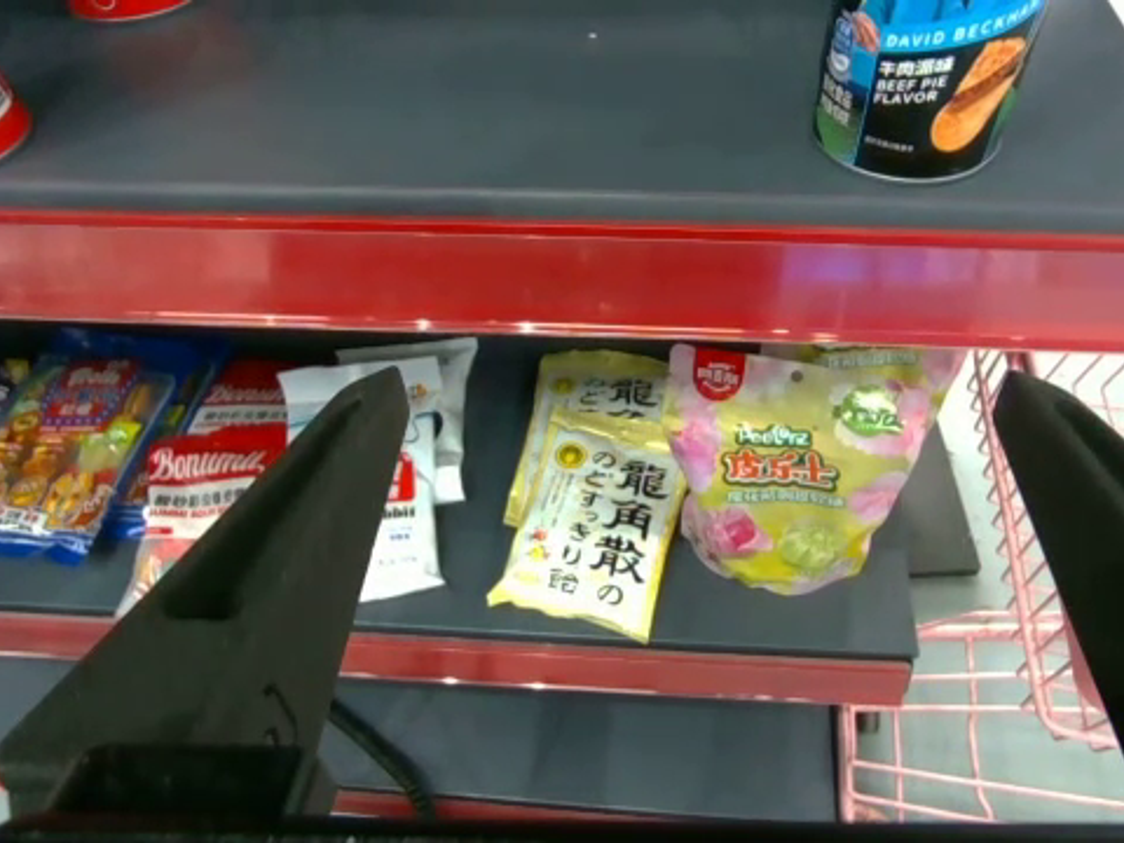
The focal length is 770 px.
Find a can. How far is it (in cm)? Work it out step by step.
Pixel: (926, 57)
Endpoints: (820, 91), (1015, 91)
Size in the image = 1015 − 820 = 195 px
Actual size ≈ 6.1 cm
Distance = focal length × actual size / size in the image = 770 × 6.1 / 195 = 24.1 cm
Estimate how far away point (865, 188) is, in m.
0.26
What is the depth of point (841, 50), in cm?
24.1
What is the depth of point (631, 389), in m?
0.72
